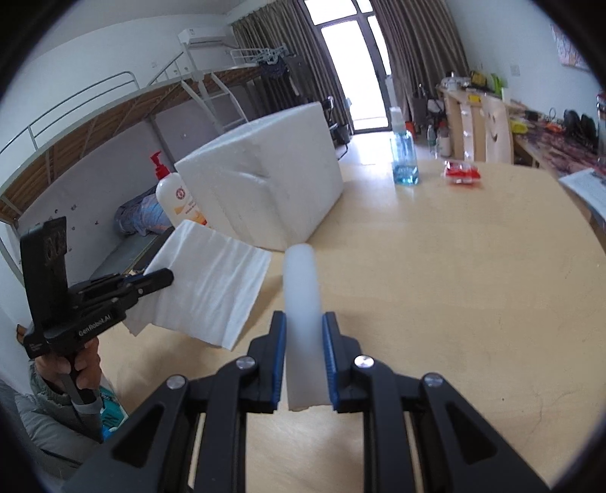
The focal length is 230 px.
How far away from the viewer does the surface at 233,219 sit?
about 0.321 metres
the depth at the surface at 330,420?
about 0.143 metres
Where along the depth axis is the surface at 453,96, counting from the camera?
about 1.202 metres
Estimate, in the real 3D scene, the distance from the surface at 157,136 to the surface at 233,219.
about 2.696 metres
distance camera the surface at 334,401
about 0.070 metres
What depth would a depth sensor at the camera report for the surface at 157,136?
about 2.024 metres
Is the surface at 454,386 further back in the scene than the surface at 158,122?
no
